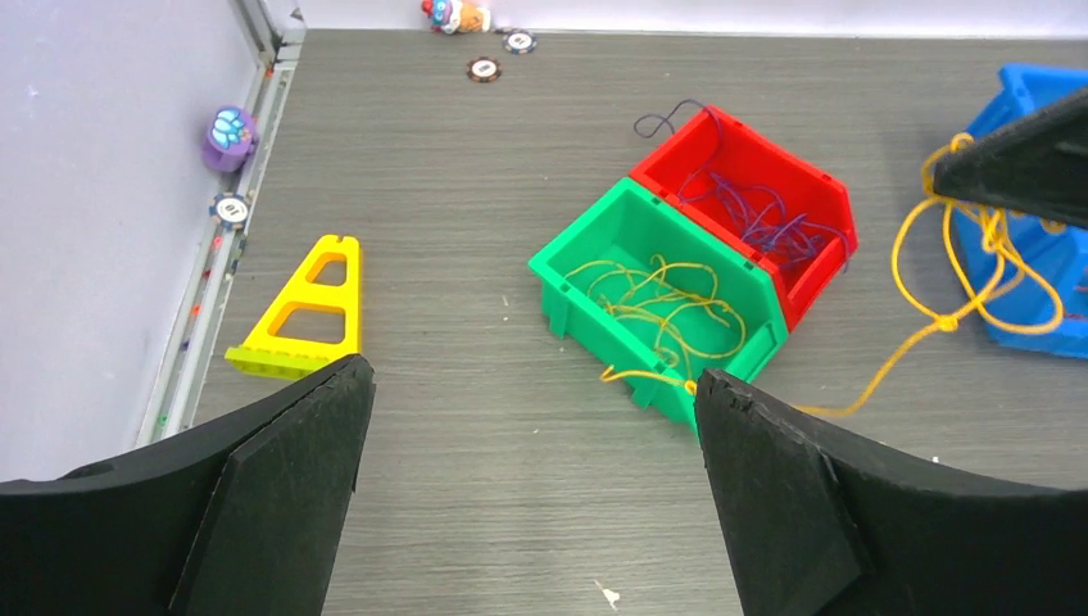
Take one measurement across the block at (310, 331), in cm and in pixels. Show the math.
True span ≈ 11.4 cm
Edges: (274, 376), (362, 268)
Span in the image = √((362 - 274)² + (376 - 268)²) = 139 px
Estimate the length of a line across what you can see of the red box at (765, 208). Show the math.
True span ≈ 18.1 cm
Edges: (682, 128), (834, 274)
Span in the image = √((834 - 682)² + (274 - 128)²) = 211 px
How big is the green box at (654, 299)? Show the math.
True span ≈ 18.6 cm
Edges: (560, 234), (759, 371)
Span in the image = √((759 - 560)² + (371 - 234)²) = 242 px
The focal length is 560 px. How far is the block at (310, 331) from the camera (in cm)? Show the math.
Distance = focal length × true span / span in the image = 560 × 11.4 / 139 = 45.9 cm
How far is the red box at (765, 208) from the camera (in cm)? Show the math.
Distance = focal length × true span / span in the image = 560 × 18.1 / 211 = 48.0 cm
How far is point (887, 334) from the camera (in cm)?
48.2
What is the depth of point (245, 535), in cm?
8.6
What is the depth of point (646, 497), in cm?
41.3
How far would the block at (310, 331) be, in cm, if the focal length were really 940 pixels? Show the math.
Distance = focal length × true span / span in the image = 940 × 11.4 / 139 = 77.1 cm
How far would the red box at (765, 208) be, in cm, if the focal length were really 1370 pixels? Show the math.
Distance = focal length × true span / span in the image = 1370 × 18.1 / 211 = 117.5 cm
